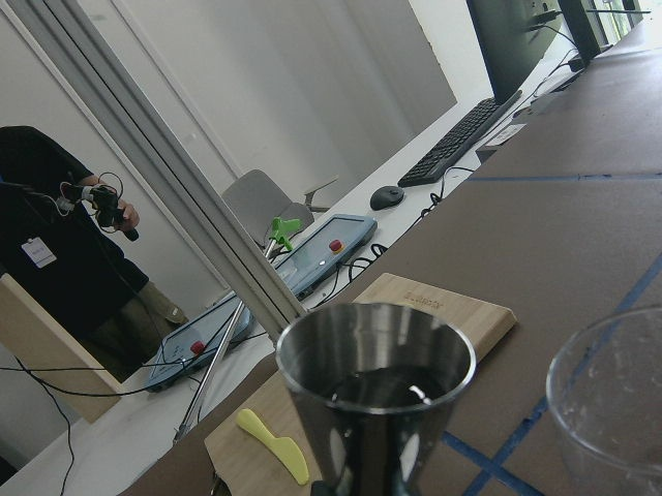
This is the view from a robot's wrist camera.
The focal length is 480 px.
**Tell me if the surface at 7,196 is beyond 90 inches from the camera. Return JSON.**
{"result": false}

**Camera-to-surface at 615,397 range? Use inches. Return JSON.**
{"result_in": 6.1}

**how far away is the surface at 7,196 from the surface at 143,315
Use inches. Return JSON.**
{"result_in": 24.3}

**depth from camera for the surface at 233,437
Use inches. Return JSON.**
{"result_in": 22.2}

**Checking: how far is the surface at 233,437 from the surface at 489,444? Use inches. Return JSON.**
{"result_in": 12.0}

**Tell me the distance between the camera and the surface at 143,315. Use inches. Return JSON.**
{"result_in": 61.5}

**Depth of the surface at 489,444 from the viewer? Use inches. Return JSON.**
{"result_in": 15.3}

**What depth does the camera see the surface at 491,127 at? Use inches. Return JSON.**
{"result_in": 50.0}

